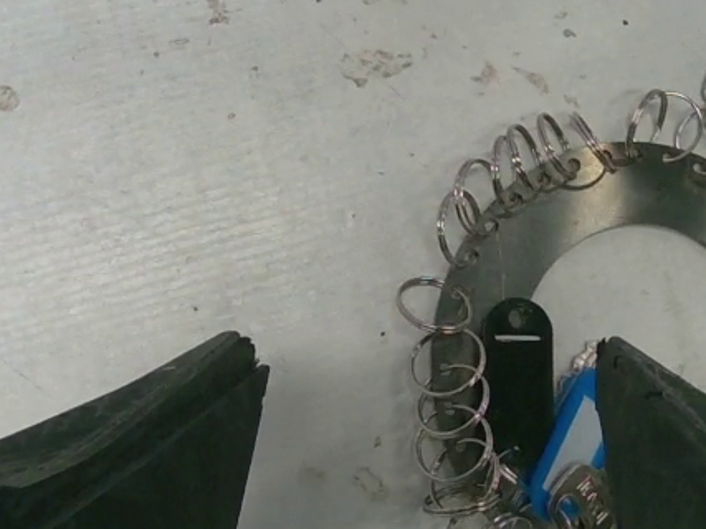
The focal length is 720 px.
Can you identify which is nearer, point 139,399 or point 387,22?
point 139,399

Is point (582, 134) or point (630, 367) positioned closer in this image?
point (630, 367)

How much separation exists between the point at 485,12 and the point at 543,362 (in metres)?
0.111

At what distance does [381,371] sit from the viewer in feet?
0.686

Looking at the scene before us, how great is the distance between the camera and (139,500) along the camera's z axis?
97 mm

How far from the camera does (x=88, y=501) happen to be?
0.278 ft

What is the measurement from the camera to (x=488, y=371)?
20.7 centimetres

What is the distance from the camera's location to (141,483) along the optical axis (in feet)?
0.322

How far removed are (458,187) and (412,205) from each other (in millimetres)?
15

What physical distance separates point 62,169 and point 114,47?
1.47 inches

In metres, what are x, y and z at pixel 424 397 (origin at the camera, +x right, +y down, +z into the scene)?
(0.021, 0.039, 0.208)

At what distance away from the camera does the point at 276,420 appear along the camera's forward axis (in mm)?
205

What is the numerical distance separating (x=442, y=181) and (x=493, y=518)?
10.2cm

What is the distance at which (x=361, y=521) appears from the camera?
205 millimetres

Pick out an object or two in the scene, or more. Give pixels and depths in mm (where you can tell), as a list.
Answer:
- black-headed key [519,362]: 208 mm
- blue-headed key [567,443]: 207 mm
- keyring [677,185]

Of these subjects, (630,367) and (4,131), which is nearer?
(630,367)

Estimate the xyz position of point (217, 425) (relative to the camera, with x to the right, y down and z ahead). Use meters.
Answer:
(-0.023, 0.027, 0.126)

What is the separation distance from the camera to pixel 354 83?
216mm
